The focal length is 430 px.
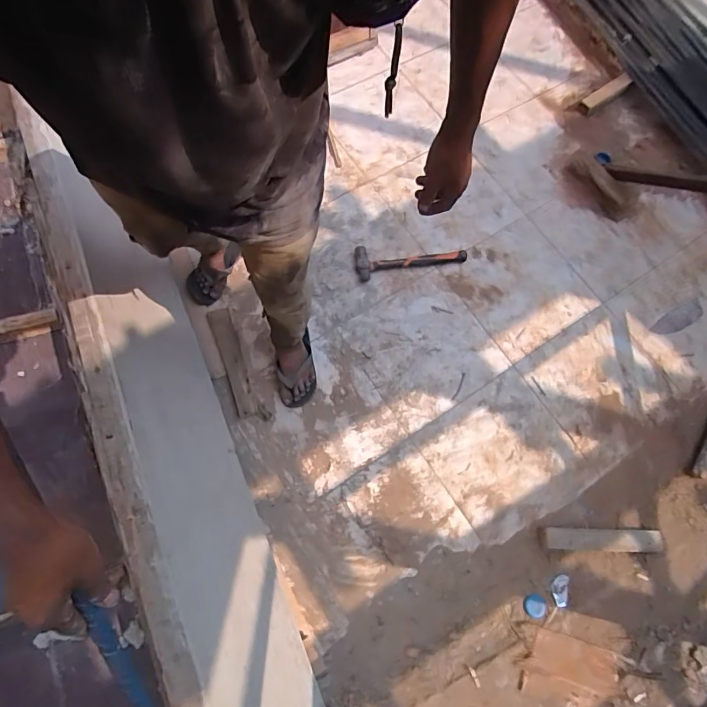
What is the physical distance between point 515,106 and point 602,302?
799 millimetres

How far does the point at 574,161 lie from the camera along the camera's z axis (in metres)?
1.536

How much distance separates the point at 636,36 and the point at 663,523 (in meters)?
1.653

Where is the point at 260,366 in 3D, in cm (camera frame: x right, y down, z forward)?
(-27.6, 3.9, 127.8)

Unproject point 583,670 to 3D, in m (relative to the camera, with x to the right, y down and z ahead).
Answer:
(0.563, 0.777, 1.055)

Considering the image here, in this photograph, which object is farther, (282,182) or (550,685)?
(550,685)

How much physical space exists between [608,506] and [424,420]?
22.46 inches

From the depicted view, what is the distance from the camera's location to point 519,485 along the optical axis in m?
1.223

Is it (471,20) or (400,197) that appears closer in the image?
(471,20)

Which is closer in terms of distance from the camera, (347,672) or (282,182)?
(282,182)

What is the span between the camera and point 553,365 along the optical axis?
4.373 ft

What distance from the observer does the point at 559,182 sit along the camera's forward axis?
59.74 inches

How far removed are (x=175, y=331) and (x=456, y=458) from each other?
847mm

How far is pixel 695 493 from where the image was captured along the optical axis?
4.093 ft

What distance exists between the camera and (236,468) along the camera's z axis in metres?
1.103

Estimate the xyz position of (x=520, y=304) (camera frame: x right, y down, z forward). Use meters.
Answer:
(0.540, -0.159, 1.389)

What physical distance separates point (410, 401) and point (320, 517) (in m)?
0.407

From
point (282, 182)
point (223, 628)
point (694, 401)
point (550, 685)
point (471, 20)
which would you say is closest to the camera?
point (471, 20)

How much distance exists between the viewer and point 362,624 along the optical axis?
1.080 meters

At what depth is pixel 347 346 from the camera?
131.8cm

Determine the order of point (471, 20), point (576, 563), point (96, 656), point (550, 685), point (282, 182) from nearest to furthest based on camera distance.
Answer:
point (471, 20) → point (282, 182) → point (96, 656) → point (550, 685) → point (576, 563)

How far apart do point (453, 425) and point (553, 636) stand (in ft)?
1.859

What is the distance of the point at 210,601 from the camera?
727 mm
